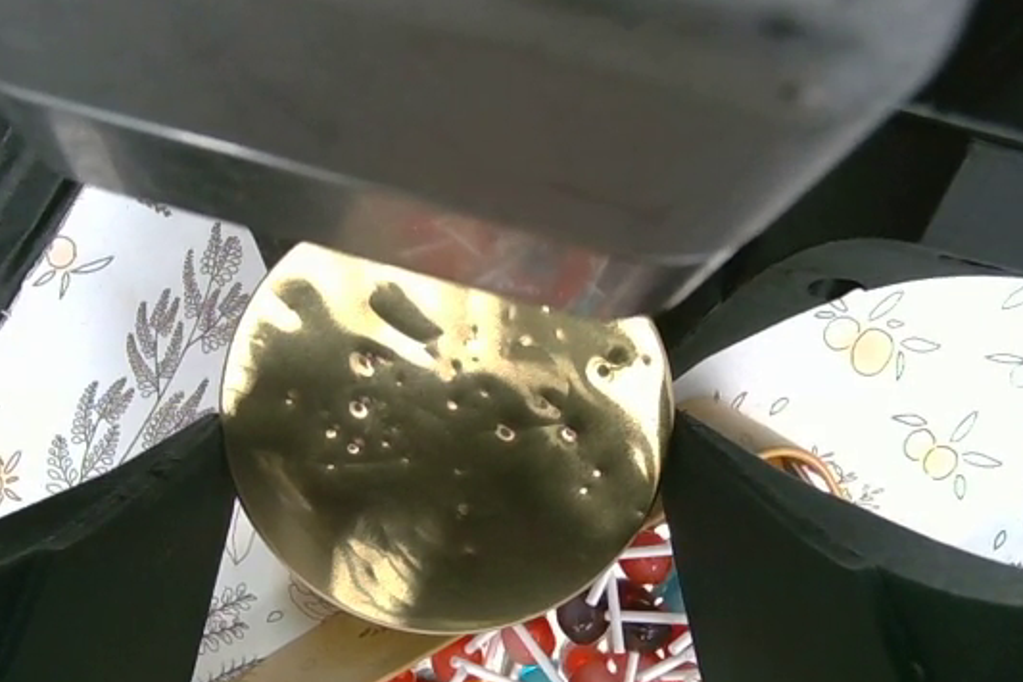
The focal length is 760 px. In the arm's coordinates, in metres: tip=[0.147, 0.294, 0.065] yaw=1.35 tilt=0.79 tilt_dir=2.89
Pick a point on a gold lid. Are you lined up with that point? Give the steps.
Gold lid: at (446, 450)
Where the gripper would land, going straight down: (450, 432)
Error right in the image ≈ -0.001 m
Error up in the image ≈ 0.000 m
Image right, in the arm's axes = (cos(yaw), sin(yaw)) = (cos(1.35), sin(1.35)) = (0.219, 0.976)
Image up, in the arm's axes = (-sin(yaw), cos(yaw)) = (-0.976, 0.219)
Move = error right × image right + error up × image up = -0.001 × (0.219, 0.976) + 0.000 × (-0.976, 0.219) = (0.000, -0.001) m
New position = tip + move = (0.147, 0.294) + (0.000, -0.001) = (0.147, 0.293) m
Length of the move = √(0.000² + (-0.001)²) = 0.001 m
Lined up (within 0.02 m)? 0.001 < 0.02, so yes
